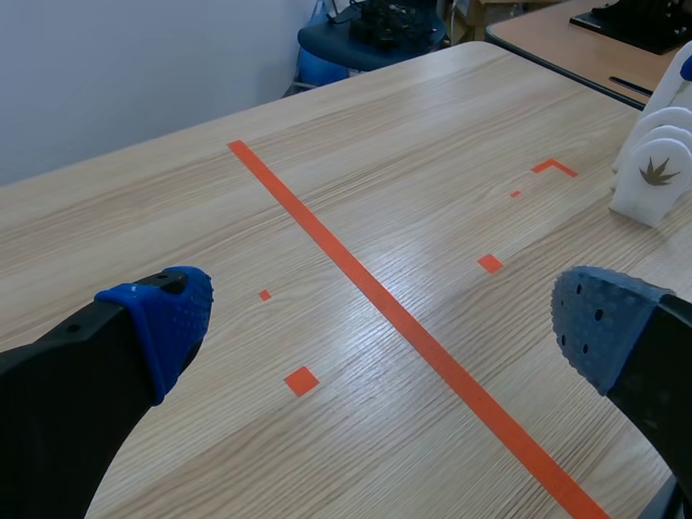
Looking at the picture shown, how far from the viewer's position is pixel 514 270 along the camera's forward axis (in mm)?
409

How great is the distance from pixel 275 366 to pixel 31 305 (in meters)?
0.222

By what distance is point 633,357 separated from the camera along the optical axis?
0.086m

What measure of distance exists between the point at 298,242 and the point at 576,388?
27.3 cm

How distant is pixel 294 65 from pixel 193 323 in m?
1.834

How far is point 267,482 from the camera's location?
11.03 inches

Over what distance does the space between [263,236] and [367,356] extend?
167mm

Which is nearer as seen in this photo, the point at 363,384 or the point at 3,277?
the point at 363,384

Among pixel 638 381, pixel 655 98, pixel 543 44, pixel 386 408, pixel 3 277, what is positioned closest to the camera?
pixel 638 381

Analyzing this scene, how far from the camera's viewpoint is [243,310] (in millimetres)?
367

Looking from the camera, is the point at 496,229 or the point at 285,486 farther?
the point at 496,229

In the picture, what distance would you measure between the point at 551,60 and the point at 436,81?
0.234 m

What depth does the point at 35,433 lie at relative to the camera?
0.064 metres

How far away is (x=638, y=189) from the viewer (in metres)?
0.445

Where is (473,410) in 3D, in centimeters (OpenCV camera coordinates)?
(9.2, 10.7, 31.7)

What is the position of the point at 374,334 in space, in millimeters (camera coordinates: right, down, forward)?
(21, 56, 357)

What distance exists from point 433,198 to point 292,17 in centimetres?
144.0

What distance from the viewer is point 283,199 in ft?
1.522

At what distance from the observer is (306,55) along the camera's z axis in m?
1.797

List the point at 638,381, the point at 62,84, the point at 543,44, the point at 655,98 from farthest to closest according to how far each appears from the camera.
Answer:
1. the point at 62,84
2. the point at 543,44
3. the point at 655,98
4. the point at 638,381

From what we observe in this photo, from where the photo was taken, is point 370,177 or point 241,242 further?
point 370,177

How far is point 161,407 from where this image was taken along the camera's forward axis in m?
0.310

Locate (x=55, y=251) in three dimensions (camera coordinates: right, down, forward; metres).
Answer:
(-0.282, -0.016, 0.404)
